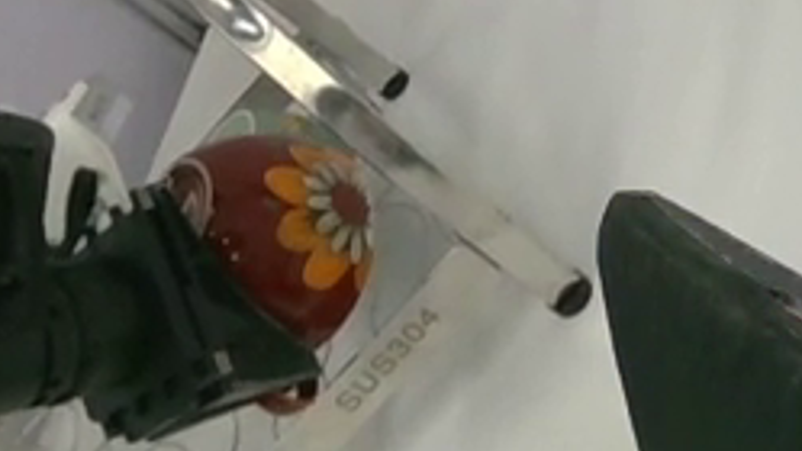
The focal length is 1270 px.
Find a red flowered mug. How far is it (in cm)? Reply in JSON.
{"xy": [278, 207], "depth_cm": 58.6}
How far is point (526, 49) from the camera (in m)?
0.765
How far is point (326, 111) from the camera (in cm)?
56.2
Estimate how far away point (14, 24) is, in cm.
110.3
